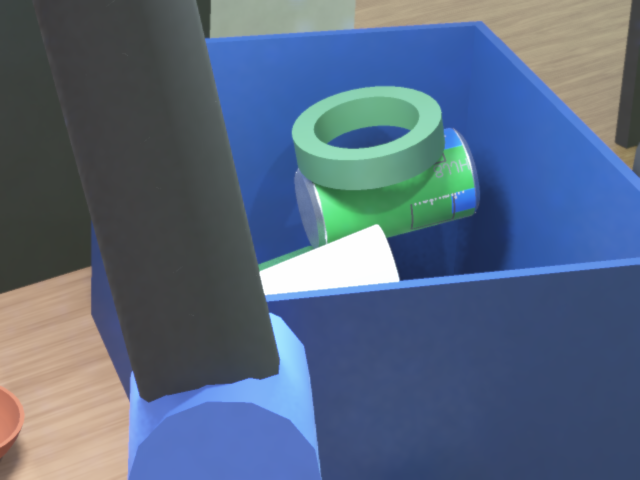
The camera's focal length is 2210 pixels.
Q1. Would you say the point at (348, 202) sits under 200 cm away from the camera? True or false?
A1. True.

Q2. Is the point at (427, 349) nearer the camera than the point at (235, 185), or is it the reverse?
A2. The point at (235, 185).

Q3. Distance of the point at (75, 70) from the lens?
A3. 106 cm.

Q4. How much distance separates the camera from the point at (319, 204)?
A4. 156 cm.

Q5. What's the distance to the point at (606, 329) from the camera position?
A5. 134 cm.

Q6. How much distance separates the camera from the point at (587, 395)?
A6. 136 cm.

